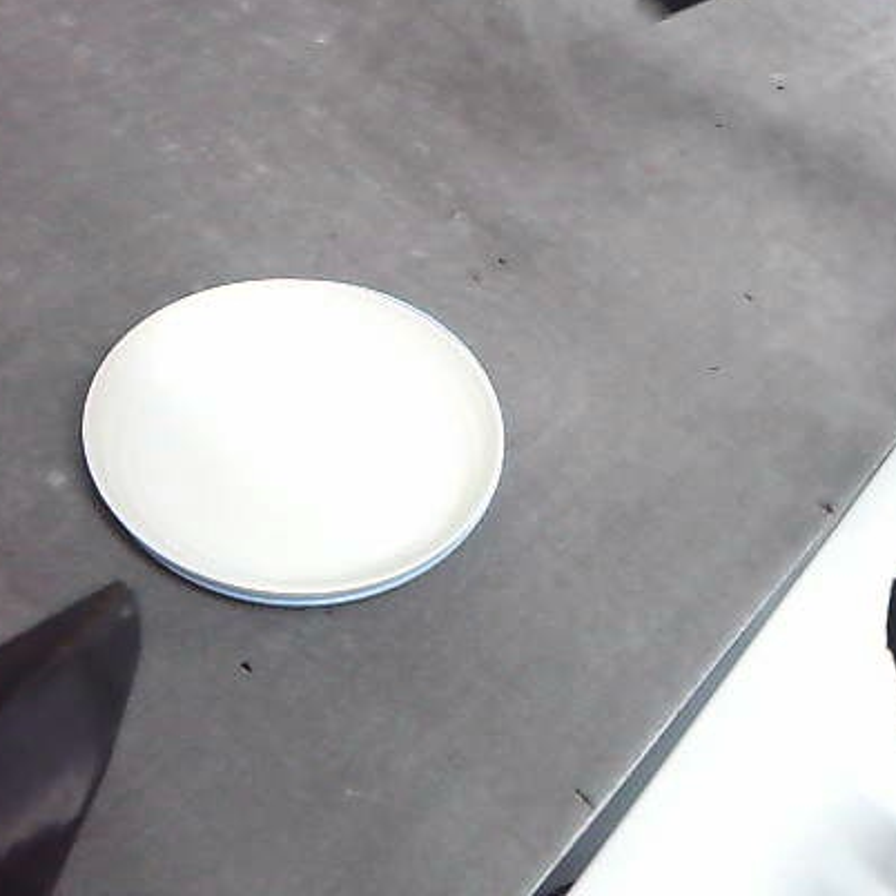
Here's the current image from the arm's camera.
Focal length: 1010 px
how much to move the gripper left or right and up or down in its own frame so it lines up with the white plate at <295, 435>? left: 11.9 centimetres / down: 15.2 centimetres
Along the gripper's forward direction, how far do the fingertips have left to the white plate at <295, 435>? 38.1 centimetres
